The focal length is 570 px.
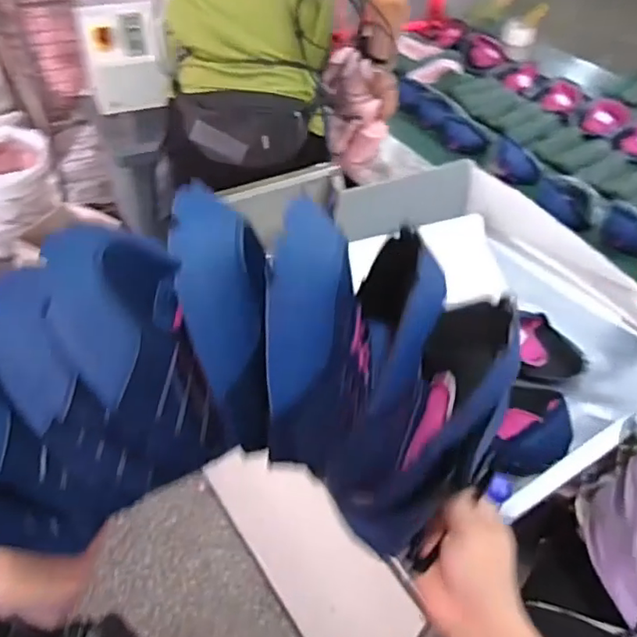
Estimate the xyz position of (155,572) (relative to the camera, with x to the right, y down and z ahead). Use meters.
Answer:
(-0.424, 0.657, 1.423)

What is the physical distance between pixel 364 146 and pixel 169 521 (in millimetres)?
1142

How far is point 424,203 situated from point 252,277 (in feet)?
3.604

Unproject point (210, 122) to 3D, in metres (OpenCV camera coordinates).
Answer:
(-0.231, -0.408, 1.189)

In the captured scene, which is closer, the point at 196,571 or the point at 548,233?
the point at 548,233

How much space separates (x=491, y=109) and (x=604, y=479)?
142.3 centimetres

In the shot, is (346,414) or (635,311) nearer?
(346,414)

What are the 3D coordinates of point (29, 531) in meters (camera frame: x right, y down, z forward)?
(-0.184, 0.135, 0.343)

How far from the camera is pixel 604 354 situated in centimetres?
110.3

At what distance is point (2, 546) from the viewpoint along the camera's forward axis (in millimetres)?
342

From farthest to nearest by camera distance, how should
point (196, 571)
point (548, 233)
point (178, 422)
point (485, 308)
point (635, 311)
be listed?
point (196, 571)
point (548, 233)
point (635, 311)
point (485, 308)
point (178, 422)

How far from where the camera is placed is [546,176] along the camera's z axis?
5.107ft

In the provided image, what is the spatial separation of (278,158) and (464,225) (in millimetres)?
454

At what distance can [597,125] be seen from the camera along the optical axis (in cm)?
183.3

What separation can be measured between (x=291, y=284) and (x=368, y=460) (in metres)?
0.117

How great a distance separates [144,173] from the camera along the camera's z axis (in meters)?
1.598

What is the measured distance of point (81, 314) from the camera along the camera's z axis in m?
0.320

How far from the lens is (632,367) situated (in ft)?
3.603

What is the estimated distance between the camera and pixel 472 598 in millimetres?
382

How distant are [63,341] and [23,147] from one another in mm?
2488

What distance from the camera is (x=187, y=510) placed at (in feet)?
5.090

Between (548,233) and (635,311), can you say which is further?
(548,233)

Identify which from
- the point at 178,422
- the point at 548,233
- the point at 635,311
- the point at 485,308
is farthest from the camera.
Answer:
the point at 548,233
